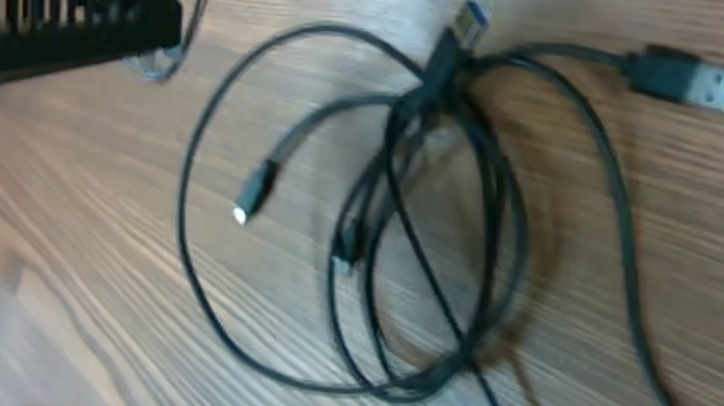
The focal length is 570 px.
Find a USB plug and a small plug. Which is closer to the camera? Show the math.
USB plug: pixel (686, 77), depth ≈ 17.7 cm
Small plug: pixel (245, 210), depth ≈ 31.1 cm
Comparison: 17.7 < 31.1
Closer: USB plug
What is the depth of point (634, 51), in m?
0.190
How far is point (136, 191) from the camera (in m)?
0.391
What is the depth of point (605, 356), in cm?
19.5
